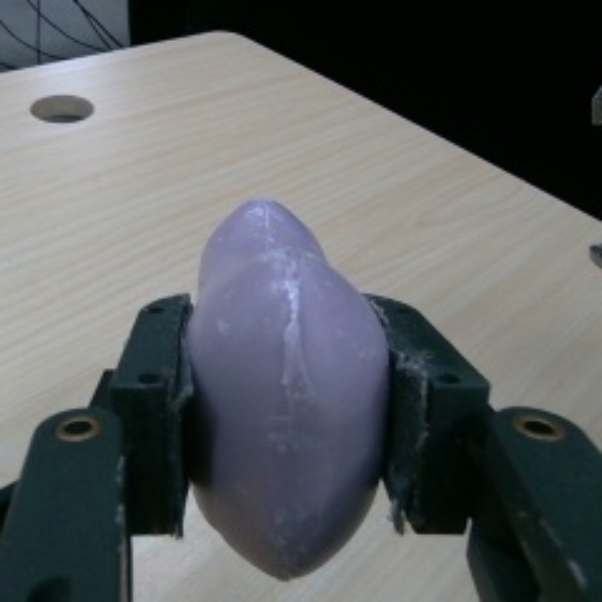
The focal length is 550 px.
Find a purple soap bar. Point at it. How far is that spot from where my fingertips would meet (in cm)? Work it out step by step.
Where the fingertips would meet: pixel (276, 337), depth: about 11.4 cm
Purple soap bar: pixel (284, 329), depth: about 7.5 cm
Ahead = object depth - fingertip depth = 7.5 - 11.4 = -3.9 cm
Right of the fingertips: about -0.2 cm
Down from the fingertips: about -0.4 cm
Distance = sqrt(ahead^2 + right^2 + down^2) = sqrt((-3.9)^2 + (-0.2)^2 + (-0.4)^2) = 3.9 cm
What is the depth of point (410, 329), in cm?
9.0
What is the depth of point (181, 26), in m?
1.433
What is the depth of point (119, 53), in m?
0.541
